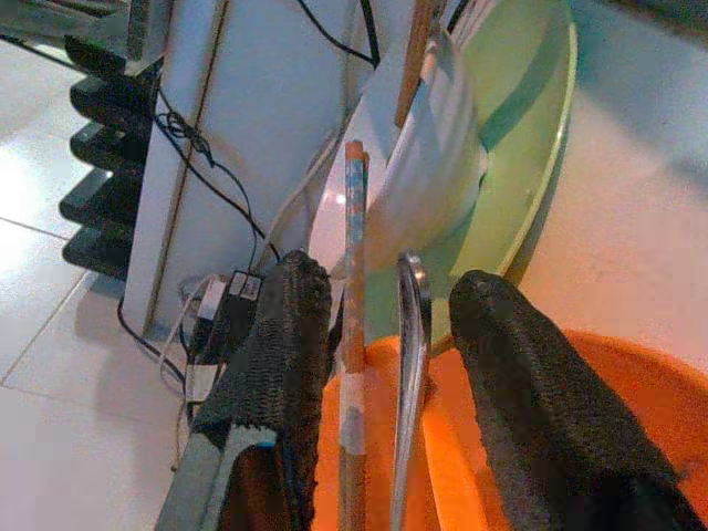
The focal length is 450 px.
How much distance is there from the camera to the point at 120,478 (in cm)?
54.4

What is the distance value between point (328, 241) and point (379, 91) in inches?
4.29

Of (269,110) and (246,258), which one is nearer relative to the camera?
(269,110)

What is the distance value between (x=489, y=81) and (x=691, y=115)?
0.459 feet

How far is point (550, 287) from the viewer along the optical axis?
174 mm

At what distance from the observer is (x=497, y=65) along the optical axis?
260 millimetres

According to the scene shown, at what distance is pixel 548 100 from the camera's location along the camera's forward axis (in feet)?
0.69

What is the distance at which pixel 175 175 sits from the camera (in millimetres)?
487

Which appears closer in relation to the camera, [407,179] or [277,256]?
[407,179]

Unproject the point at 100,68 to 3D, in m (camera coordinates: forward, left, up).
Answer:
(0.464, 0.269, 0.207)

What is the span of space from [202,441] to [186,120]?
445mm

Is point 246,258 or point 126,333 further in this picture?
point 126,333

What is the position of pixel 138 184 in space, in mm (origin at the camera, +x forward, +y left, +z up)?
(605, 296, 109)

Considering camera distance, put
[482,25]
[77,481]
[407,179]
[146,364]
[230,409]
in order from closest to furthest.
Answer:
[230,409], [407,179], [482,25], [77,481], [146,364]

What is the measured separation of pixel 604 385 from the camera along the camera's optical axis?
67mm

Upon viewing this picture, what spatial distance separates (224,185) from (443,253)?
332mm

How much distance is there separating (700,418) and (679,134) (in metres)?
0.10

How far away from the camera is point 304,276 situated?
0.10m

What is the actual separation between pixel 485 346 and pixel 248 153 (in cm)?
43.7

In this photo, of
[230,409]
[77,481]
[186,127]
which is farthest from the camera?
[77,481]

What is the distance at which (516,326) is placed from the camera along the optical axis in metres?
0.08

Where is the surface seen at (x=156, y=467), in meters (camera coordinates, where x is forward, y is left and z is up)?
(0.570, 0.257, -0.265)

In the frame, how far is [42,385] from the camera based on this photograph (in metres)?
0.57
